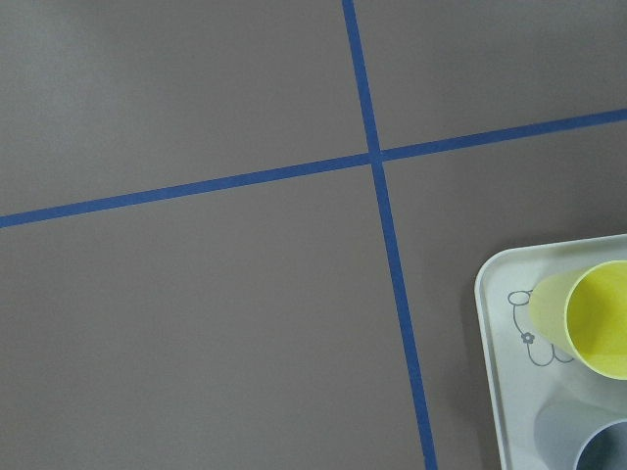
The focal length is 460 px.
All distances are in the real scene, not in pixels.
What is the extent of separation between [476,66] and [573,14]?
97mm

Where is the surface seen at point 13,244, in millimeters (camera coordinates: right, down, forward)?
(-268, 6, 405)

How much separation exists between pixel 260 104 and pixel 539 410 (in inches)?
13.80

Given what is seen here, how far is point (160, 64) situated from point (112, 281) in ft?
0.652

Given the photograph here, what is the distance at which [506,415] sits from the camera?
373 millimetres

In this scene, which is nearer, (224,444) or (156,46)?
(224,444)

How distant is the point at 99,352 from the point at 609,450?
42.5 cm

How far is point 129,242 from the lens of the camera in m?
0.400

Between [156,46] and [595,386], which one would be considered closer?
[595,386]

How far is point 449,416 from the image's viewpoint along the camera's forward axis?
37.7 centimetres

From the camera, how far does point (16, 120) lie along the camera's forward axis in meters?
0.413

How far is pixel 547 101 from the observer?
0.392 m

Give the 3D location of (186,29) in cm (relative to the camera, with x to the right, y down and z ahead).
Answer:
(-11.5, -18.8, 41.1)

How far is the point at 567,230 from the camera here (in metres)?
0.384

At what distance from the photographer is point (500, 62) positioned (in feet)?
1.299

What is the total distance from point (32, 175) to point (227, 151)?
17.8 centimetres

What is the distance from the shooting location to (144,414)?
15.32 inches

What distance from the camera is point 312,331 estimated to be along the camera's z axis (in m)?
0.387

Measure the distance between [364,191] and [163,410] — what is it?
255 millimetres

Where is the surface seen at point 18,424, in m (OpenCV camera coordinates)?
(-0.257, 0.162, 0.393)
